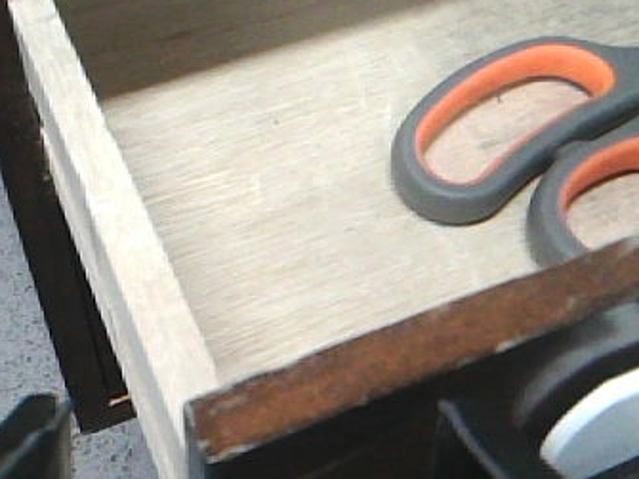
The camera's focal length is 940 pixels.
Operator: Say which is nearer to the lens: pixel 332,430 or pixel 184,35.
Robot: Pixel 332,430
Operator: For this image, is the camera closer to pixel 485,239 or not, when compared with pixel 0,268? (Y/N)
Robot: Y
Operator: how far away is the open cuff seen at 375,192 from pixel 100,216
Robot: Not found
